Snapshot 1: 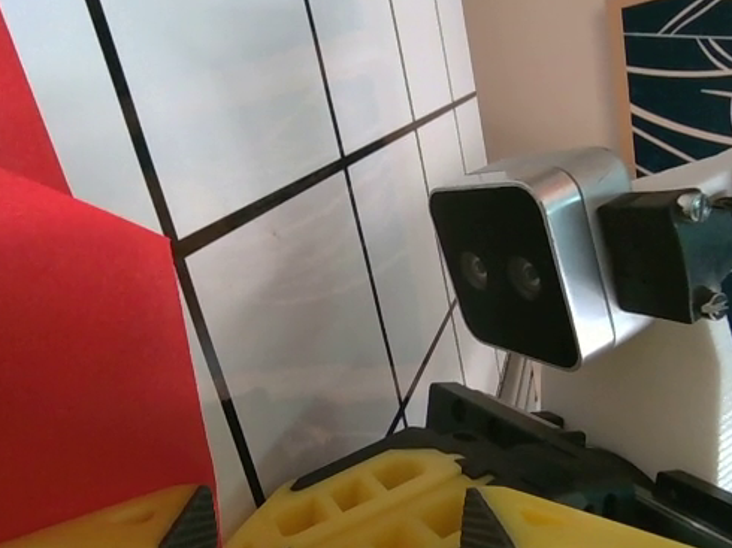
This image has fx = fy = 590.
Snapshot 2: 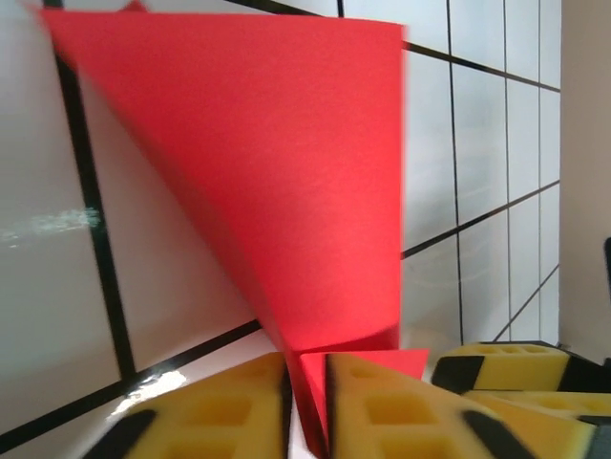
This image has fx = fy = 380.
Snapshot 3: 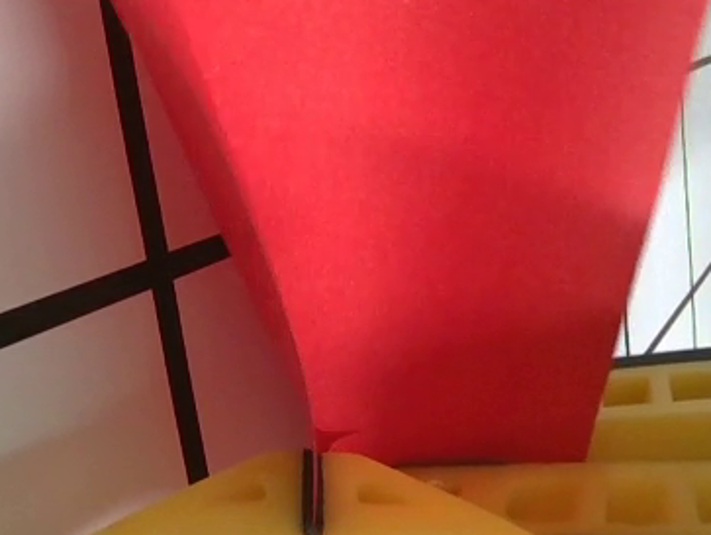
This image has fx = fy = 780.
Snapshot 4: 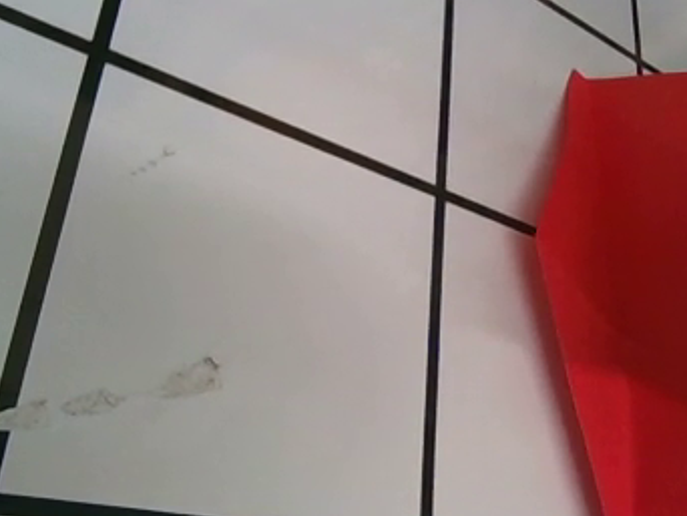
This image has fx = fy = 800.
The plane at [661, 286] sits 24.2 centimeters from the camera.
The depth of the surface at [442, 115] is 24.4 centimeters.
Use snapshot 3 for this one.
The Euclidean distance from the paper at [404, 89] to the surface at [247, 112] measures 1.9 centimeters.
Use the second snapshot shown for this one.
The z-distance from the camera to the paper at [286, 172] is 10.4 centimeters.
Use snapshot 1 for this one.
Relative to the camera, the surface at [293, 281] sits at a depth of 16.6 centimeters.
